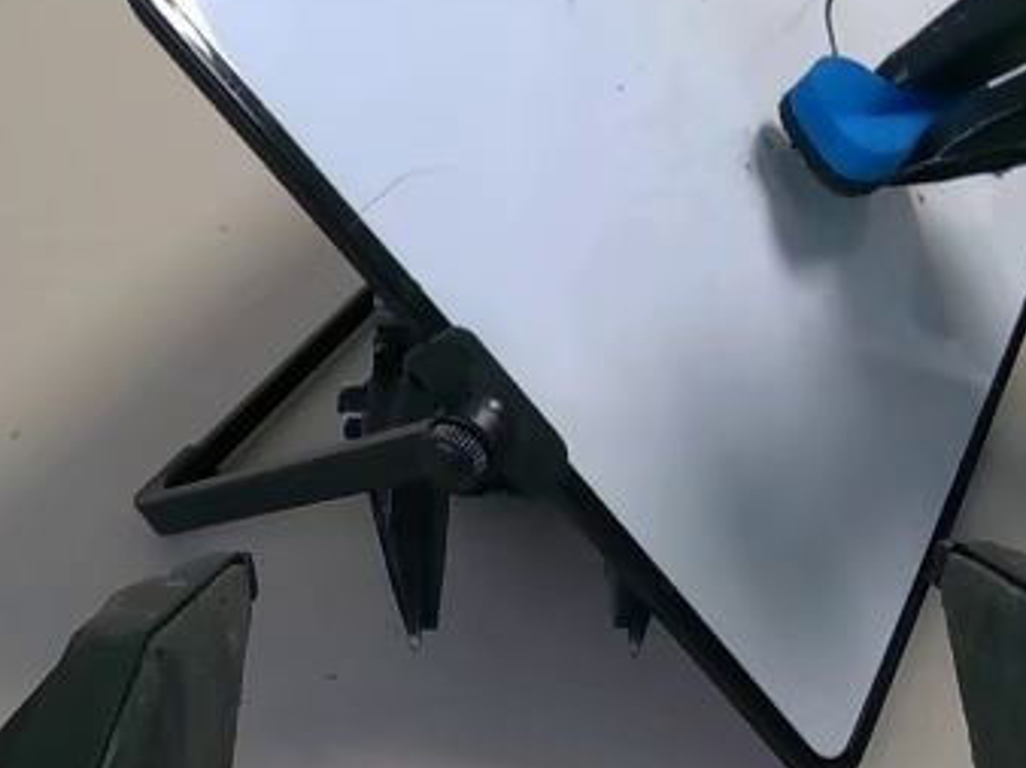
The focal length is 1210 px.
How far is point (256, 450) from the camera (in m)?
0.296
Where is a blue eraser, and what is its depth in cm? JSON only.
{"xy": [854, 125], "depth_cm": 28.0}
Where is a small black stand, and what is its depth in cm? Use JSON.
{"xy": [441, 429], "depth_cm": 20.3}
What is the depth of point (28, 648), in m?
0.249
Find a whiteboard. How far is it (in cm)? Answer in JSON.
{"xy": [523, 28], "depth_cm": 24.0}
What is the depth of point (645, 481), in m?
0.227
